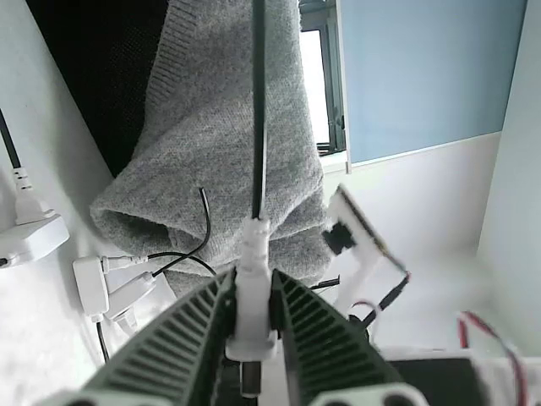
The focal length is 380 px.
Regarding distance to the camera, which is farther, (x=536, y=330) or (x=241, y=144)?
(x=536, y=330)

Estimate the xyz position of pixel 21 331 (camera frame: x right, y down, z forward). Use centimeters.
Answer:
(-14.4, 7.9, 22.9)

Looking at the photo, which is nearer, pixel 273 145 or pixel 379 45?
pixel 273 145

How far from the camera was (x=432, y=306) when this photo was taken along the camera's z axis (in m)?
2.34

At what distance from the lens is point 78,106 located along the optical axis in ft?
1.15

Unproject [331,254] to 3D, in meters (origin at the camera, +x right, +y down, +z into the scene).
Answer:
(0.075, 0.061, 0.414)

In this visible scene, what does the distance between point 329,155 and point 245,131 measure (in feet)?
5.29

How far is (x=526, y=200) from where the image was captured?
1.83 metres

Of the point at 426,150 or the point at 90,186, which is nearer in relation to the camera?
the point at 90,186

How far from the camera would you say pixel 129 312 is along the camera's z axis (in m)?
0.34

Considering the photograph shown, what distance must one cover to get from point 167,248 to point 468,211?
223.6 cm

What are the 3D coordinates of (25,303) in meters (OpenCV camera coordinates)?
(-0.146, 0.065, 0.237)

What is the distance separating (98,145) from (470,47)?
5.601 feet

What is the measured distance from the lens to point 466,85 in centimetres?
170.7

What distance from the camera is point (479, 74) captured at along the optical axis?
1.68 meters

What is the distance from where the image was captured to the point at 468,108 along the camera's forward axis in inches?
70.08

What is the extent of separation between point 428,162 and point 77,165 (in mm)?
1925

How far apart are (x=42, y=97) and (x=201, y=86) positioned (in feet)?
0.41

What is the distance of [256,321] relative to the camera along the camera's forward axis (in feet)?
0.39

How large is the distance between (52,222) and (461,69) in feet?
5.96

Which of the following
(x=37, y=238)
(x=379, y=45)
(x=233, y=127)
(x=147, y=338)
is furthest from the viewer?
(x=379, y=45)

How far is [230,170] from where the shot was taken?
32.5 centimetres

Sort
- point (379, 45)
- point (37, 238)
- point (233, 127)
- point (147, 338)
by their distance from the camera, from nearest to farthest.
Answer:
point (147, 338)
point (37, 238)
point (233, 127)
point (379, 45)
